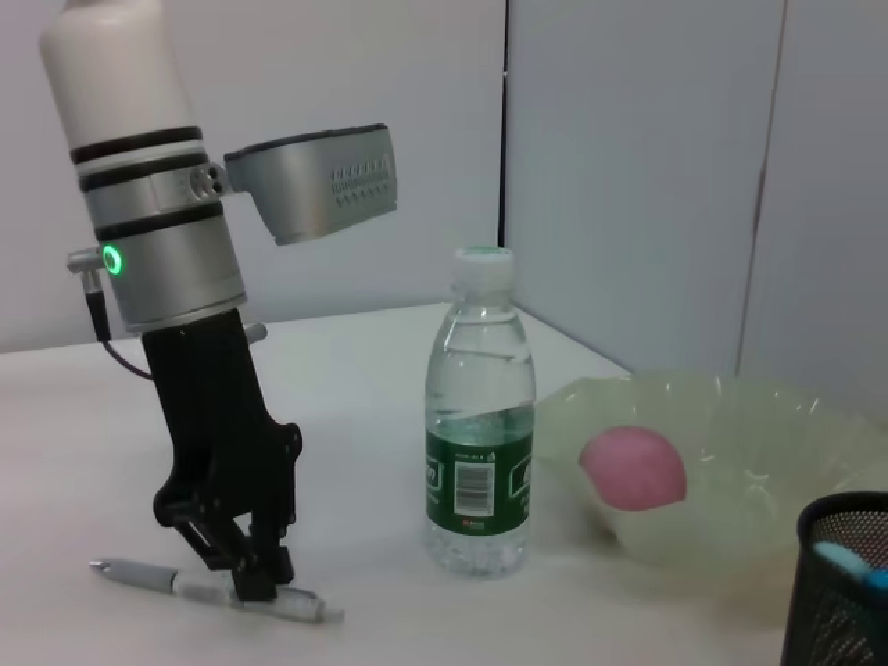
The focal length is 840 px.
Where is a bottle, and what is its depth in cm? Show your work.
Location: (479, 444)
Edges: (478, 575), (481, 248)
Apparent span = sqrt((481 - 478)^2 + (575 - 248)^2) = 327 px
Physical span: about 18.2 cm
Distance from the camera = focal length * physical span / apparent span = 840 * 18.2 / 327 = 46.8 cm
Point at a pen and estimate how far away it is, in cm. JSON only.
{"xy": [140, 572], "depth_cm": 45.9}
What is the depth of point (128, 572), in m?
0.46
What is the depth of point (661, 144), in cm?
69.1
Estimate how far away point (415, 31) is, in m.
0.86
